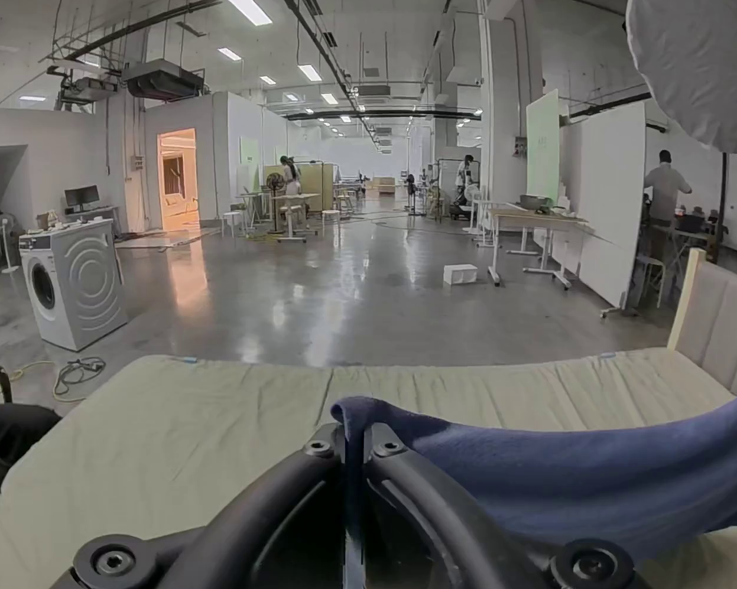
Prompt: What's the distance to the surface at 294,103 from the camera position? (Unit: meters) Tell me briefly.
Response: The distance from the camera to the surface at 294,103 is 6.818 m.

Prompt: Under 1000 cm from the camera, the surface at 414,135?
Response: yes

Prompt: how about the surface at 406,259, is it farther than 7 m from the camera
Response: no

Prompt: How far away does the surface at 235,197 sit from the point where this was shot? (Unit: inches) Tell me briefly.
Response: The depth of the surface at 235,197 is 252.7 in.

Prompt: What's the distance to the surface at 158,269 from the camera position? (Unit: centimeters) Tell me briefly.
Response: The camera is separated from the surface at 158,269 by 378.2 cm.

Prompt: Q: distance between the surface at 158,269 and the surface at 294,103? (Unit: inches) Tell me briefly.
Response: The distance separating the surface at 158,269 and the surface at 294,103 is roughly 205.2 in.

